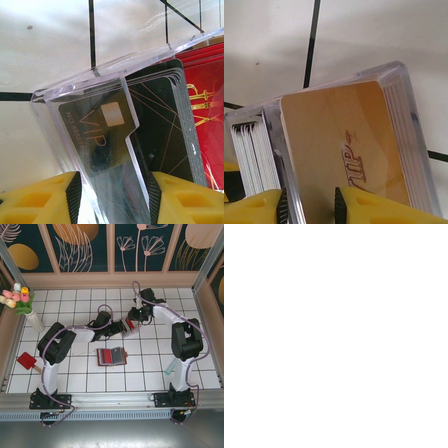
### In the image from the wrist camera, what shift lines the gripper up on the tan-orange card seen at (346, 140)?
right: 0.5 in, up: 0.5 in

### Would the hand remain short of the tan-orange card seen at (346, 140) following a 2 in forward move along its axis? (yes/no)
no

